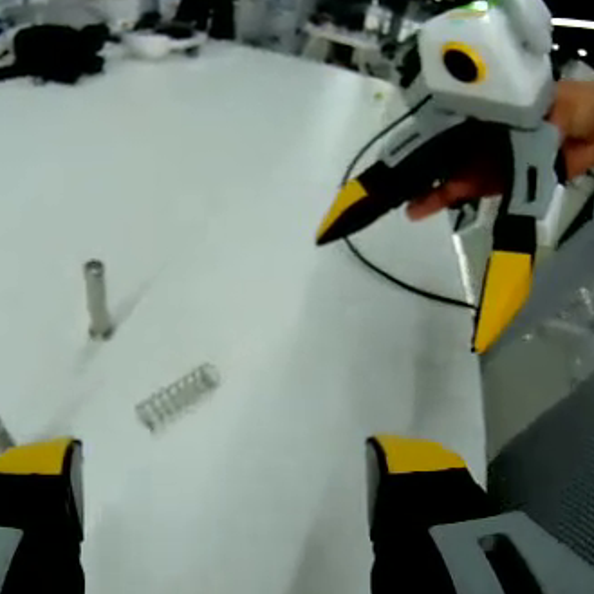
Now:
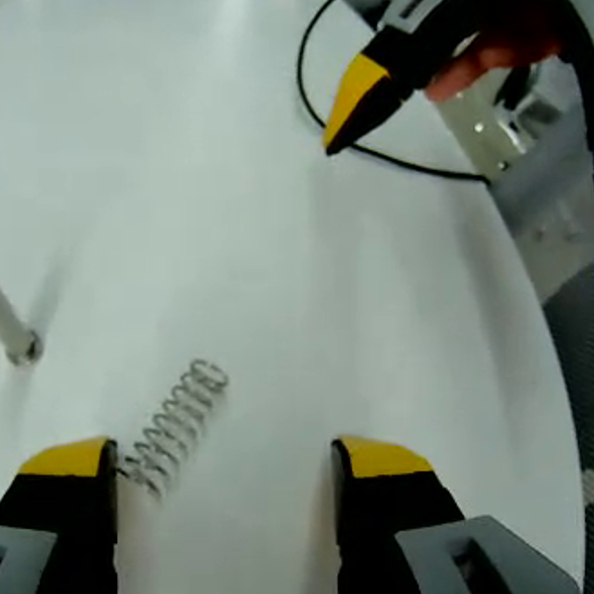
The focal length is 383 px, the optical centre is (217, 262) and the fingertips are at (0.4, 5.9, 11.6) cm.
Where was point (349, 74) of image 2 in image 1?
[342, 193]
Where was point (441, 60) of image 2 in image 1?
[419, 189]
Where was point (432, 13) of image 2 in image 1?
[412, 153]
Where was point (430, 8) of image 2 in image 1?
[412, 149]
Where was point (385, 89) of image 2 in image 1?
[364, 206]
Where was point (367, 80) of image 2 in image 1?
[351, 198]
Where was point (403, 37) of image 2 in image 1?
[386, 169]
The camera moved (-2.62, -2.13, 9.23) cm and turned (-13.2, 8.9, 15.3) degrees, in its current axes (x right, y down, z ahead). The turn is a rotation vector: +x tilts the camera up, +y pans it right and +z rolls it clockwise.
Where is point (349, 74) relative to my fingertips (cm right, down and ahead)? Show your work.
Match in image 1: (342, 193)
Lens distortion: too large to triangulate
Depth by eye ≈ 15.0 cm
Right of the camera ≈ 5.9 cm
Down from the camera ≈ -8.4 cm
Offset = (right, down, depth) - fingertips = (5.9, -8.4, 15.0) - (0.4, 5.9, 11.6) = (5.5, -14.3, 3.4) cm
Is that point where the fingertips would close? no
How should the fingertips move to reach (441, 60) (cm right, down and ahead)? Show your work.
Match in image 1: (419, 189)
Lens distortion: too large to triangulate
Depth by eye ≈ 13.8 cm
Right of the camera ≈ 10.4 cm
Down from the camera ≈ -9.4 cm
Offset = (right, down, depth) - fingertips = (10.4, -9.4, 13.8) - (0.4, 5.9, 11.6) = (10.0, -15.3, 2.2) cm
Is that point where the fingertips would close? no
